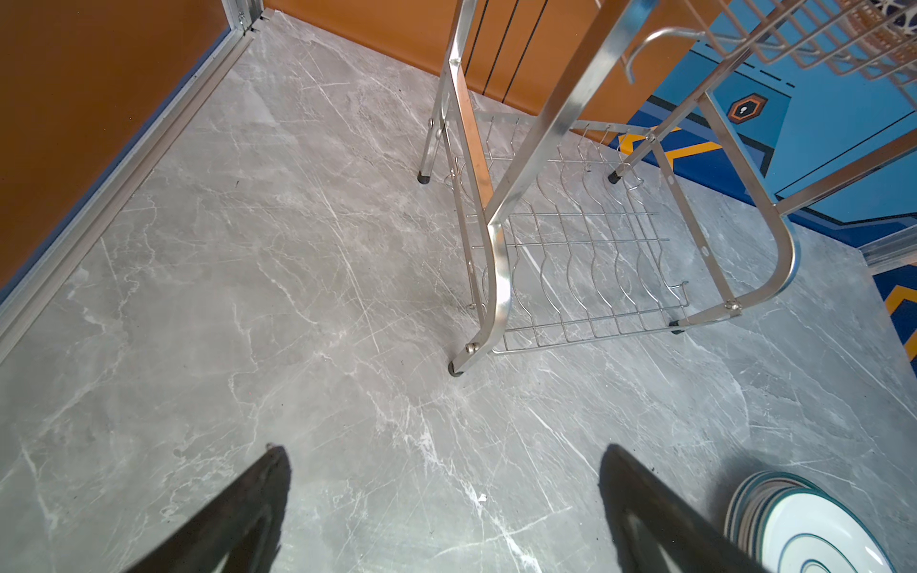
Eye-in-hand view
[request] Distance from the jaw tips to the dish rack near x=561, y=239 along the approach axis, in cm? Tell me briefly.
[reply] 35.0 cm forward.
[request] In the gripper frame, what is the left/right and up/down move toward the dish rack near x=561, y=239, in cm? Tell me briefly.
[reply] It's 16.1 cm right and 6.1 cm down.
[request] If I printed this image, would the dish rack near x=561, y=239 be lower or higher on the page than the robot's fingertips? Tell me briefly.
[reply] In the image, the dish rack near x=561, y=239 appears higher than the robot's fingertips.
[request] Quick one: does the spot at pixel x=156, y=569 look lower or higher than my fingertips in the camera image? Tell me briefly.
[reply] In the camera image, the spot at pixel x=156, y=569 appears lower than the fingertips.
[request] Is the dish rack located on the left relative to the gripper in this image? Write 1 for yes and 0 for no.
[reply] 0
